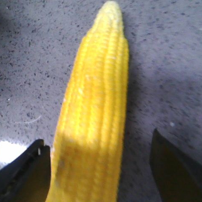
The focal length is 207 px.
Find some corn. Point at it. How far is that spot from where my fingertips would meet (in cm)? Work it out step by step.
Where the fingertips would meet: pixel (100, 153), depth ~ 11.7 cm
Corn: pixel (94, 122), depth ~ 13.5 cm
Ahead = object depth - fingertip depth = 13.5 - 11.7 = 1.8 cm
Right of the fingertips ~ -0.3 cm
Down from the fingertips ~ -1.5 cm
Total distance = sqrt(ahead**2 + right**2 + down**2) = sqrt(1.8**2 + (-0.3)**2 + (-1.5)**2) = 2.4 cm
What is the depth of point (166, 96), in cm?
18.0
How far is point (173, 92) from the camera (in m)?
0.180
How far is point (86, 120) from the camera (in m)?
0.135
